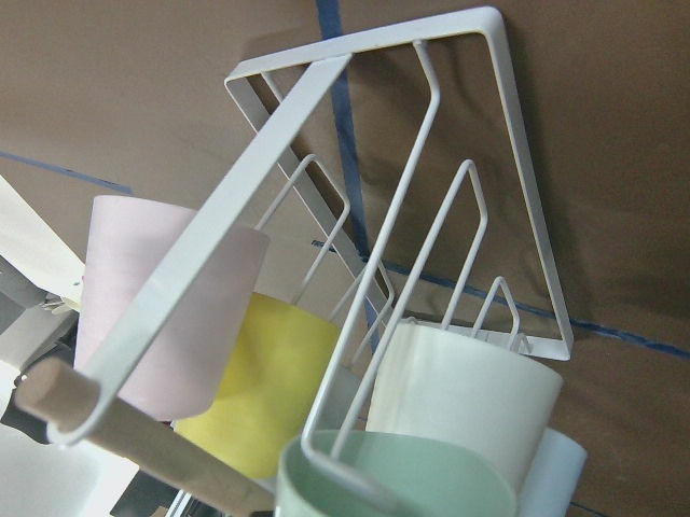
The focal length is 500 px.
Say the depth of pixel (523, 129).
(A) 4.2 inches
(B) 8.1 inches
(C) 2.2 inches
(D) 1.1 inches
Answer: B
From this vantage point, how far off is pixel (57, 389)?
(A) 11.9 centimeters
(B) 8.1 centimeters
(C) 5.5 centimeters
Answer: A
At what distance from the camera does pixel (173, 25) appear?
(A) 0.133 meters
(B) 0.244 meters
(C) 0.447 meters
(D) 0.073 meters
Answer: B
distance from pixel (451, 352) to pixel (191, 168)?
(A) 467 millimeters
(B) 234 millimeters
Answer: B
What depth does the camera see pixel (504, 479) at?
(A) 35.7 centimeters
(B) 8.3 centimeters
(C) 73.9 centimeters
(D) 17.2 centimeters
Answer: D
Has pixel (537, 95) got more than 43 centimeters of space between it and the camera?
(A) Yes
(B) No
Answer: B
